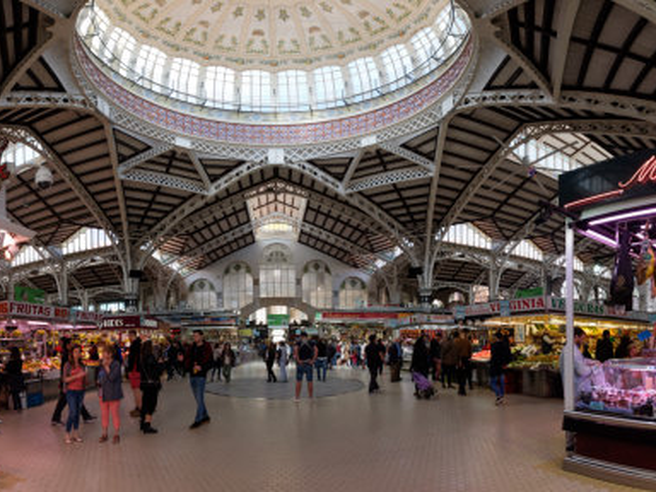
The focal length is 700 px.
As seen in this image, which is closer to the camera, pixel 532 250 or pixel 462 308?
pixel 462 308

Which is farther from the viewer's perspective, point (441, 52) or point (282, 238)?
point (282, 238)

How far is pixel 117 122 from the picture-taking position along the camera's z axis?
24.7m

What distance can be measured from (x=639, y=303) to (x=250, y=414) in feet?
94.6

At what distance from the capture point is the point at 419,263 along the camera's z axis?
35.1 metres

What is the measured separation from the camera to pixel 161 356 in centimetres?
2688

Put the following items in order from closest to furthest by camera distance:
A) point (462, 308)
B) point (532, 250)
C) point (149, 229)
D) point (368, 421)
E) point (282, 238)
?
point (368, 421)
point (462, 308)
point (149, 229)
point (532, 250)
point (282, 238)

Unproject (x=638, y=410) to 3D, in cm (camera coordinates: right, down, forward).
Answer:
(290, 154, 656)

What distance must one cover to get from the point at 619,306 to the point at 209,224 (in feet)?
120

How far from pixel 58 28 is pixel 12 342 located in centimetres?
1139

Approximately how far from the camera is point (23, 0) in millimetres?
14940

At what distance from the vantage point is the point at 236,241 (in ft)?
166

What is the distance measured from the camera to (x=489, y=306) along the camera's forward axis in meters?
21.0

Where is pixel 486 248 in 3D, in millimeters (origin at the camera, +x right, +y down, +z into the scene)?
(9506, 154, 42230)

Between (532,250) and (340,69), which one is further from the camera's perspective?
(532,250)

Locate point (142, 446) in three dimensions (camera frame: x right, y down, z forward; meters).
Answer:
(-2.32, 2.51, 8.83)

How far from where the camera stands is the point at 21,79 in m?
19.5

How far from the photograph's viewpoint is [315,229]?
4345 cm

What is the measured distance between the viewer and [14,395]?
1343 cm

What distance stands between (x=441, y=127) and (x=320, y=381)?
10148 mm

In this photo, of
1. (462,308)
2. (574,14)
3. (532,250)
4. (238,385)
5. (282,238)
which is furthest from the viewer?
(282,238)

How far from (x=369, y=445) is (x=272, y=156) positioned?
2142 cm

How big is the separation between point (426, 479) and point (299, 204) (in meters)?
38.1
